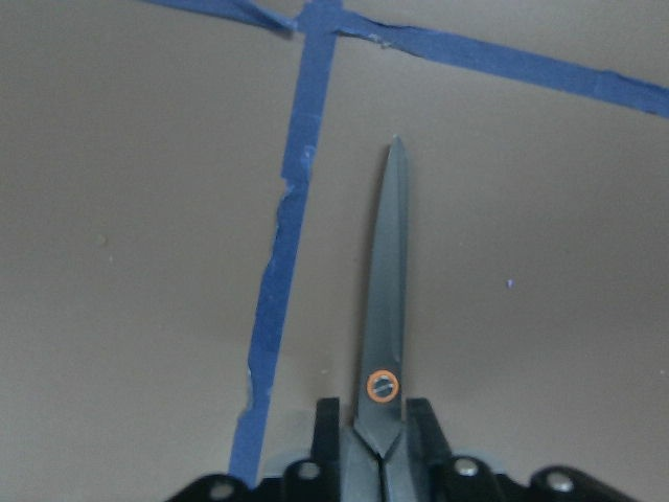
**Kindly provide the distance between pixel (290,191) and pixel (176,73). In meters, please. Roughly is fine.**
0.05 meters

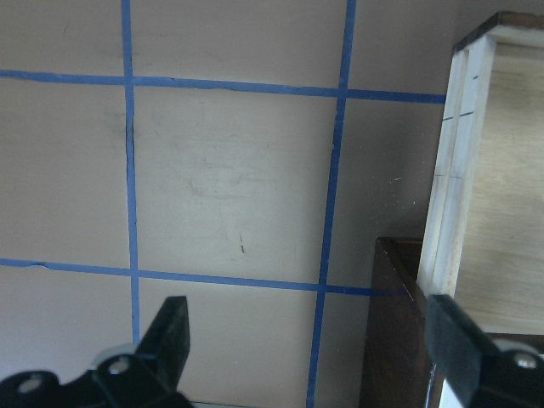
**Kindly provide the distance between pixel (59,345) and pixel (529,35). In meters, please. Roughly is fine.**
0.63 meters

